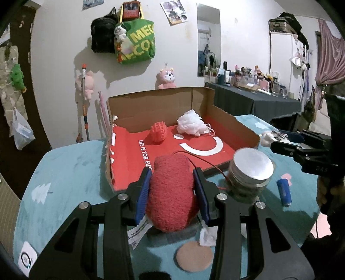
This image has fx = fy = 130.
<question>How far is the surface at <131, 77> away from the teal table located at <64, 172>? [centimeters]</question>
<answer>Straight line: 102 cm.</answer>
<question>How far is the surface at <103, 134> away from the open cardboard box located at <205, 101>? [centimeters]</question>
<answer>Straight line: 114 cm.</answer>
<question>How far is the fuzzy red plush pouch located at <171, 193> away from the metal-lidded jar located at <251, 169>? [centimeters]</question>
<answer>Straight line: 10 cm.</answer>
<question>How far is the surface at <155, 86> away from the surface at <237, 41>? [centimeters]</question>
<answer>Straight line: 116 cm.</answer>
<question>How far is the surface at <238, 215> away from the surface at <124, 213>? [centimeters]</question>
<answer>Straight line: 6 cm.</answer>
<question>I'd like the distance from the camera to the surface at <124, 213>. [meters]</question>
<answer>The depth is 0.06 m.</answer>
